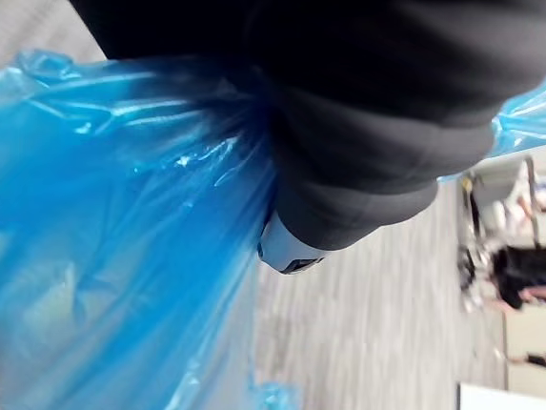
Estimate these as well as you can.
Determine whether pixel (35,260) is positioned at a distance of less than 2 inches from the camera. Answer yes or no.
no
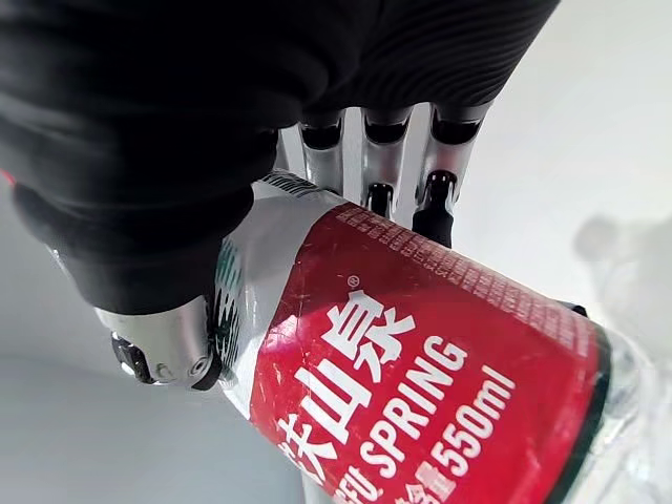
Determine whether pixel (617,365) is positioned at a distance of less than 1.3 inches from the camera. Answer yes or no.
no
